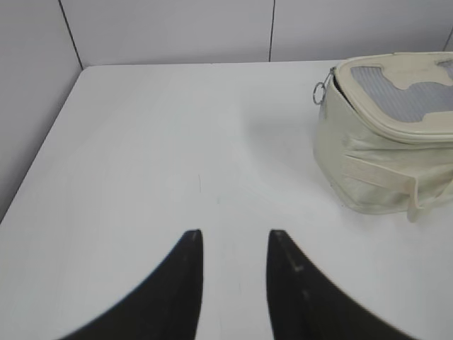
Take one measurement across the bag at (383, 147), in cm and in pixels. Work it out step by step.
Actual span ≈ 20.2 cm
Edges: (383, 55), (383, 213)
Apparent span = 213 - 55 = 158 px
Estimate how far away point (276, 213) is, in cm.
44.7
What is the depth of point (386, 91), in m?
0.400
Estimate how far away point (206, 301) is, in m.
0.366
